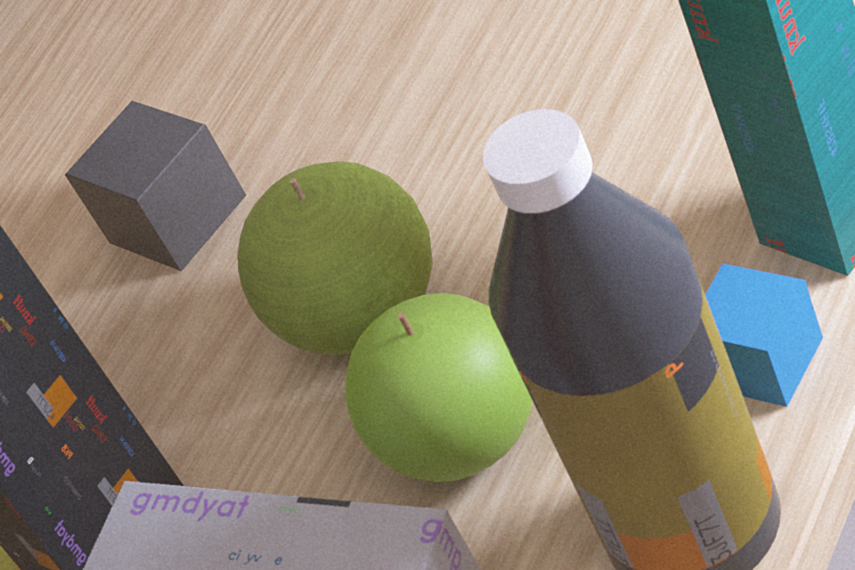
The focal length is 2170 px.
viewer distance to the cube near (765, 330): 78.2 cm
depth of point (358, 208): 84.5 cm
straight-line distance the cube near (765, 330) to the bottle near (623, 359): 13.2 cm
the bottle near (623, 359) observed depth: 66.6 cm
more distant: point (823, 120) or point (492, 219): Point (492, 219)
point (749, 382) camera depth: 79.9 cm
less depth (point (240, 100) vs point (489, 390)): Point (489, 390)
